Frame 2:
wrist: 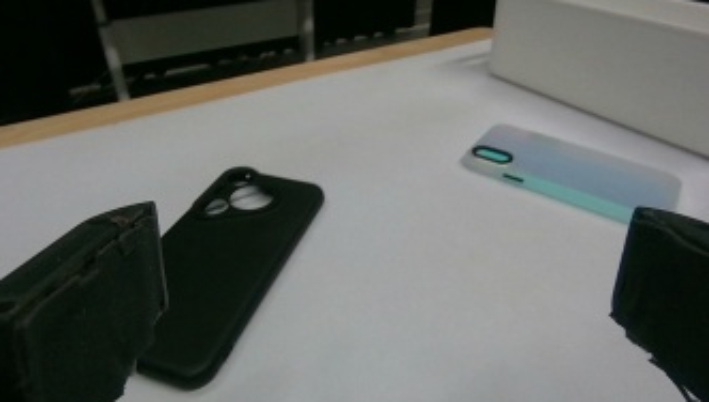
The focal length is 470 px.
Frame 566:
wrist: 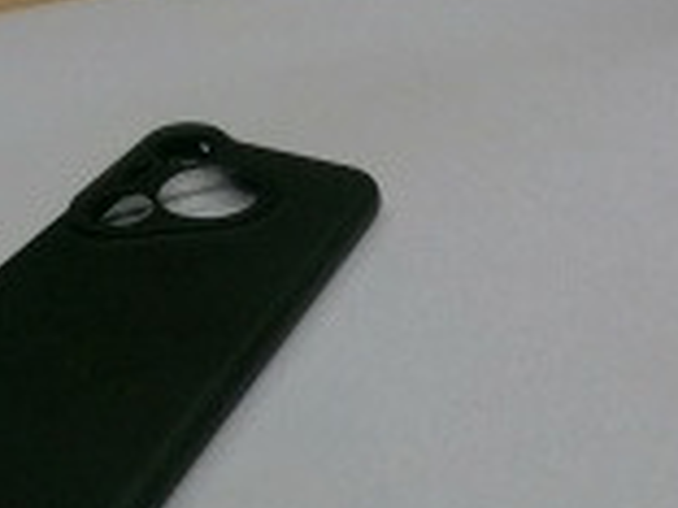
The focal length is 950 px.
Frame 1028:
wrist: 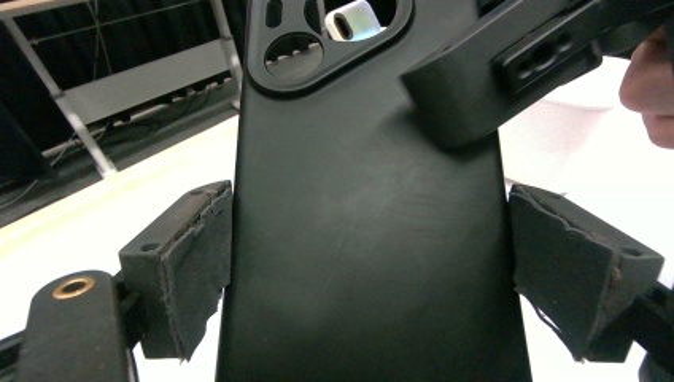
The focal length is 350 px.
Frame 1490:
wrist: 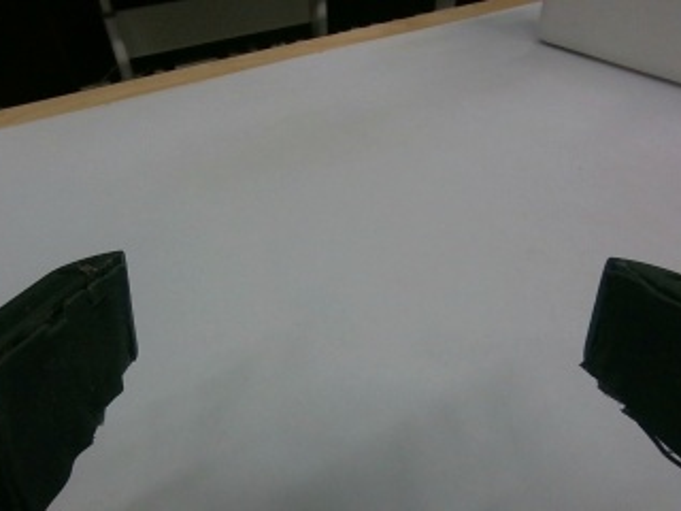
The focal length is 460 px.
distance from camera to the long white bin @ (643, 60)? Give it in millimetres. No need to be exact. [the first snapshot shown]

394 mm

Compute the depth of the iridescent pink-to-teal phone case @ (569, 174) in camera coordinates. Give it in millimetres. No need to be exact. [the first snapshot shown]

362 mm

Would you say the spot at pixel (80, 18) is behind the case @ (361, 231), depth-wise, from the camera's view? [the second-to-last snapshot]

Yes

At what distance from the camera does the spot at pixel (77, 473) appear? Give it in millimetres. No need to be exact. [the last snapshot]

147 mm

